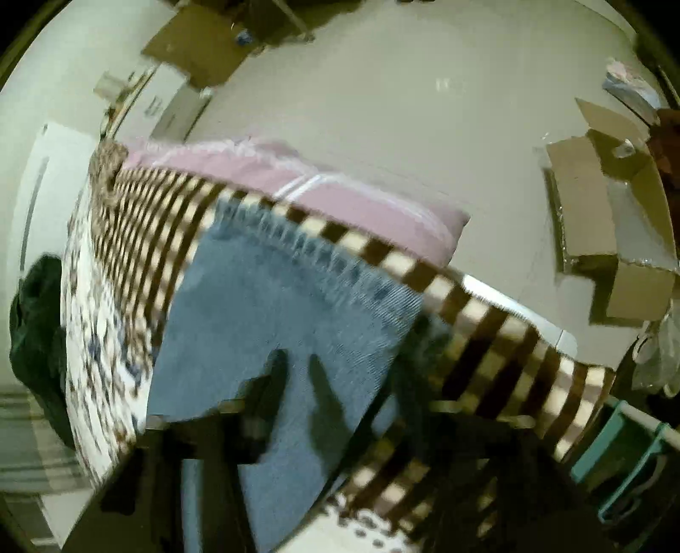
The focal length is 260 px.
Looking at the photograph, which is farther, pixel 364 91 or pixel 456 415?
pixel 364 91

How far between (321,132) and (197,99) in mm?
912

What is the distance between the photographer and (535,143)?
43.1cm

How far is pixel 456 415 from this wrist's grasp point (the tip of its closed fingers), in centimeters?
7.1

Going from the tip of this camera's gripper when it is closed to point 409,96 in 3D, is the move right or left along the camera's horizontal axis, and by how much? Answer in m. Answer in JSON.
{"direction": "right", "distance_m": 0.210}

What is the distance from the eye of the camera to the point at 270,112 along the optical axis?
0.837m

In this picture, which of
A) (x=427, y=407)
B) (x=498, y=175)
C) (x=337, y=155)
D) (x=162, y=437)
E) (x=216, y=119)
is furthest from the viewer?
(x=216, y=119)

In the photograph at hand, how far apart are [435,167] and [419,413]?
0.622 meters

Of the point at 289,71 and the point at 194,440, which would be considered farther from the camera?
the point at 289,71

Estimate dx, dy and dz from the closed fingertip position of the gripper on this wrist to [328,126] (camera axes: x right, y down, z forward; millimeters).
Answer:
(-28, -538, 573)

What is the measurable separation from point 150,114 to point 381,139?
3.590 feet

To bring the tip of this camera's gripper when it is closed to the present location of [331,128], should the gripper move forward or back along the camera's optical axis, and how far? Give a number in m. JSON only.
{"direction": "forward", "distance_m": 0.569}

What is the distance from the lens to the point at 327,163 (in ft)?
2.267

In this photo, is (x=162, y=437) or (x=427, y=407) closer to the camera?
(x=162, y=437)

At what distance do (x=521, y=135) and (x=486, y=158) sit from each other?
0.440ft

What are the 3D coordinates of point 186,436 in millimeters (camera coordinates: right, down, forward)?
(-44, 43, 58)

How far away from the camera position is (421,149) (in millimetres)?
571

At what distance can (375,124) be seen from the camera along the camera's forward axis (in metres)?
0.634

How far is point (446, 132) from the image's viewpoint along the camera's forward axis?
543 millimetres

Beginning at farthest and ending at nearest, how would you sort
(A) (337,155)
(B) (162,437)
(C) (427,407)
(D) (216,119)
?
1. (D) (216,119)
2. (A) (337,155)
3. (C) (427,407)
4. (B) (162,437)

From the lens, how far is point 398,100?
1.997ft

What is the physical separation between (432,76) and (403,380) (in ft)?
2.862

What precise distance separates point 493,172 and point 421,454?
2.097 ft

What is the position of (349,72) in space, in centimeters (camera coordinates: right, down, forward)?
(4.2, -77.5, 70.2)

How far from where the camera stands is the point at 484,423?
0.063 m

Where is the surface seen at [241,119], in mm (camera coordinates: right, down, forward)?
(-415, -732, 908)

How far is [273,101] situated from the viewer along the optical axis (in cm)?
84.2
